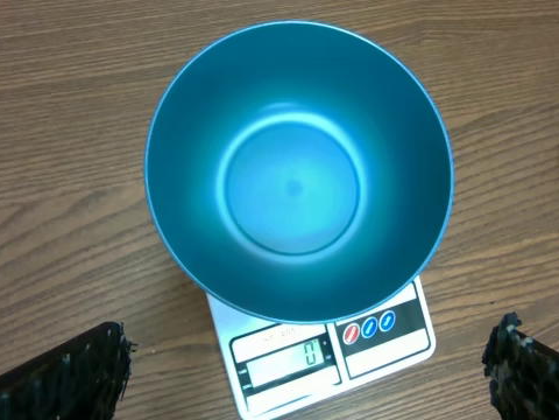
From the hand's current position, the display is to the left.
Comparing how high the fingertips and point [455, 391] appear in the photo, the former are higher.
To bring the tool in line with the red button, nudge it right.
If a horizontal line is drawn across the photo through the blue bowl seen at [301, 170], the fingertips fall below it.
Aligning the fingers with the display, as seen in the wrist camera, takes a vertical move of 13.6 cm down.
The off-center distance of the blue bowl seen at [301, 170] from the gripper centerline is 0.8 cm left.
